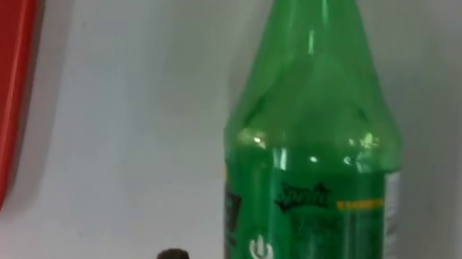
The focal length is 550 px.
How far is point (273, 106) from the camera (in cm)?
18.0
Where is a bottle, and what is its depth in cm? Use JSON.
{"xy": [312, 136], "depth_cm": 17.2}
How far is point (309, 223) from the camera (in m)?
0.17
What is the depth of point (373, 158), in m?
0.17
